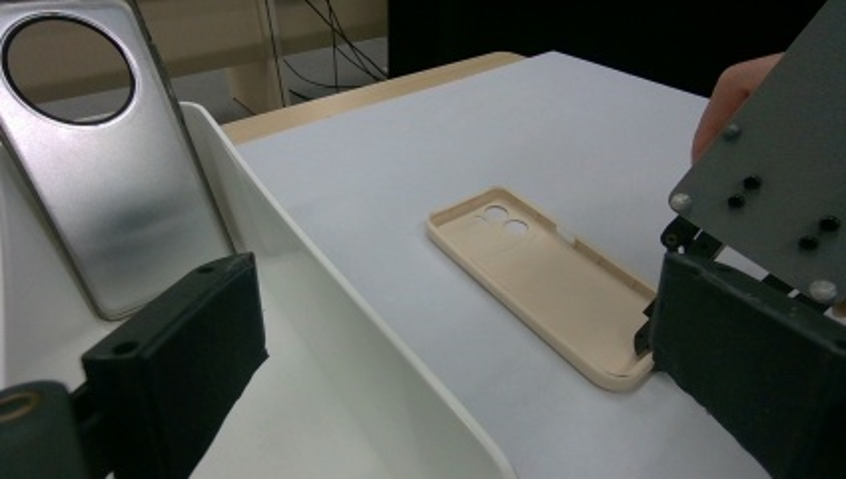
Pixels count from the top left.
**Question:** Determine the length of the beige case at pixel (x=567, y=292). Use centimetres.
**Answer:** 17.4 cm

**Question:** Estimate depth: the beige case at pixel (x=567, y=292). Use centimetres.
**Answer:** 28.2 cm

